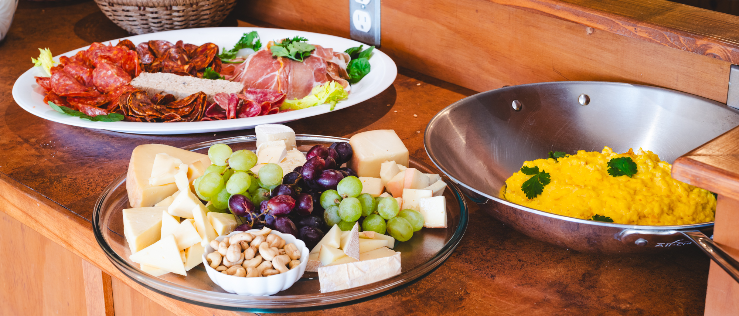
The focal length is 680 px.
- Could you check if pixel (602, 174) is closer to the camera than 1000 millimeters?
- yes
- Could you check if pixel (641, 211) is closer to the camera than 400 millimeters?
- no
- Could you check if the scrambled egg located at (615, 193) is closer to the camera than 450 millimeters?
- no
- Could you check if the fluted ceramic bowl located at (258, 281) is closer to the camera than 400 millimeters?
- no
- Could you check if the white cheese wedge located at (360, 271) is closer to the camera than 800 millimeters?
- yes
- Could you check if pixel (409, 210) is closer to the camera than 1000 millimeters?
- yes
